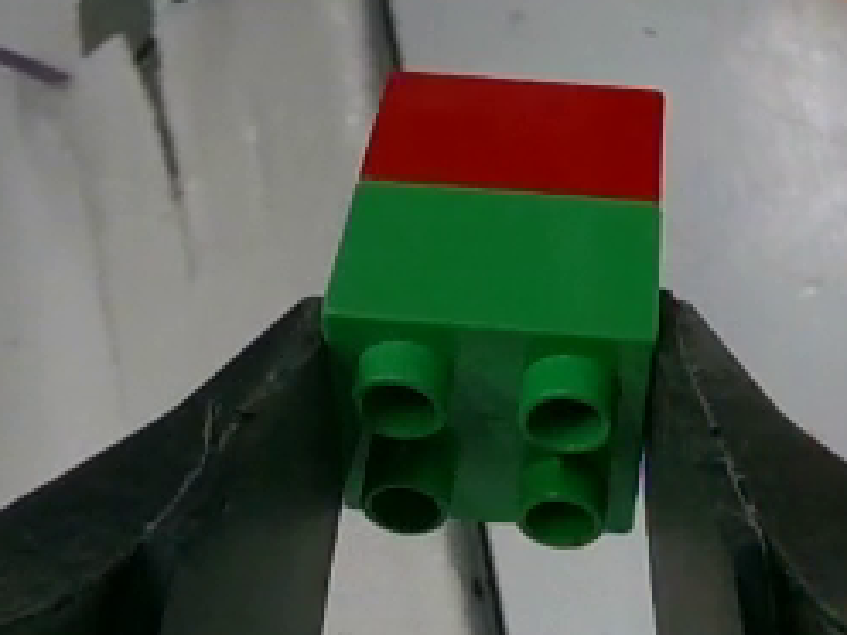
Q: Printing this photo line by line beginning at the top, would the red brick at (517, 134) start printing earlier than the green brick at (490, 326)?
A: yes
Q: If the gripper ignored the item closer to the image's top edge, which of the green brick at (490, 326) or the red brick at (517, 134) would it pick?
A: the green brick
